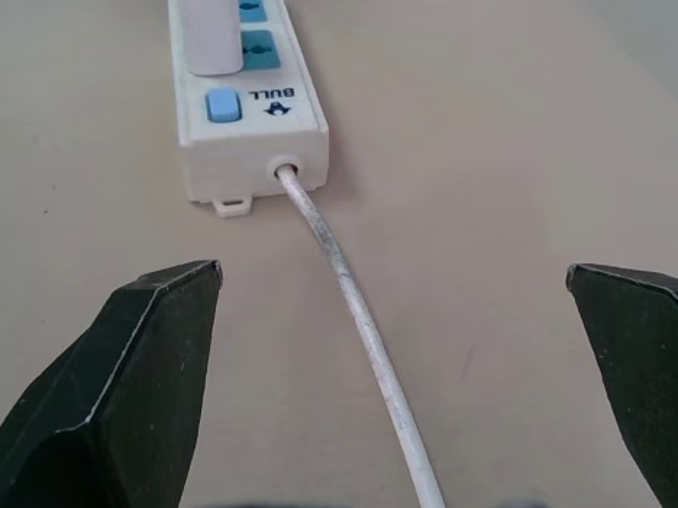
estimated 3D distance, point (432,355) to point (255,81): 13.3 cm
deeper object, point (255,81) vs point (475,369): point (255,81)
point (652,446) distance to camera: 7.9 cm
